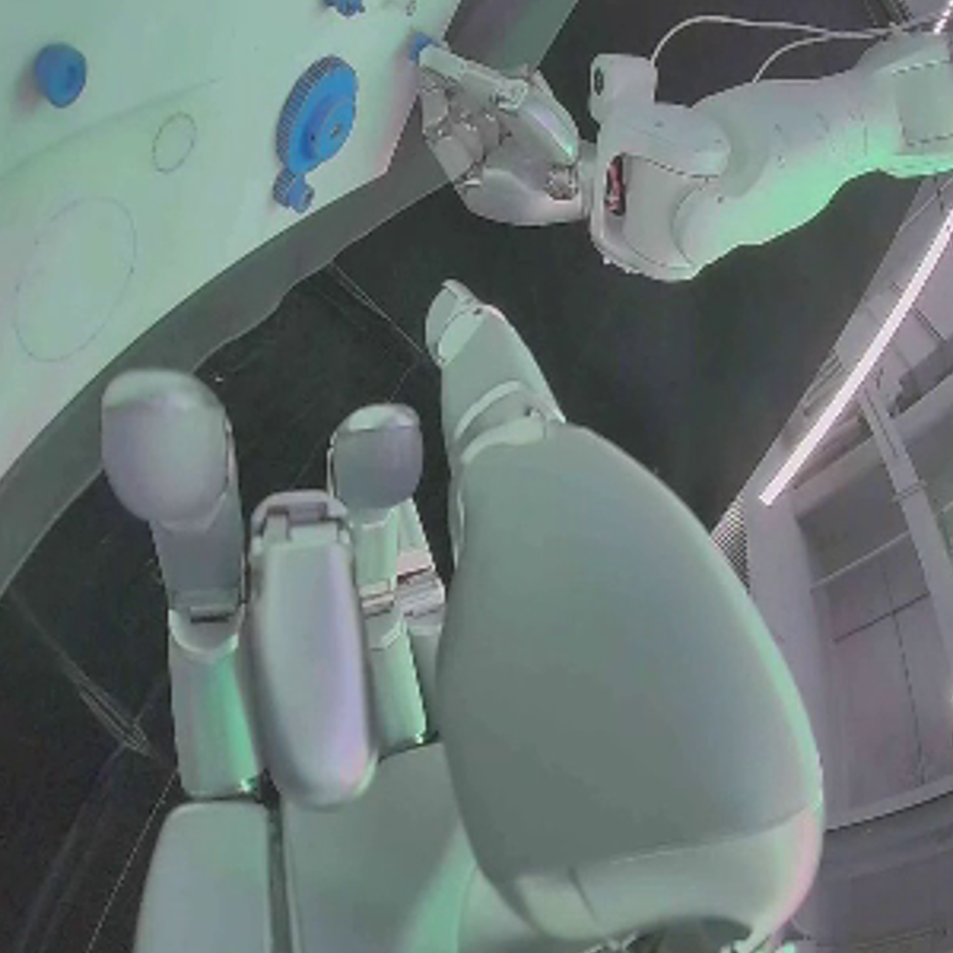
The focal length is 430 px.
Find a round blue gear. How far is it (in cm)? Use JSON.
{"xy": [316, 109], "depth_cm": 19.0}
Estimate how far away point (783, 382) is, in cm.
112.7
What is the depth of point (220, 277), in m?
0.227
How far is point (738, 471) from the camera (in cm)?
125.9
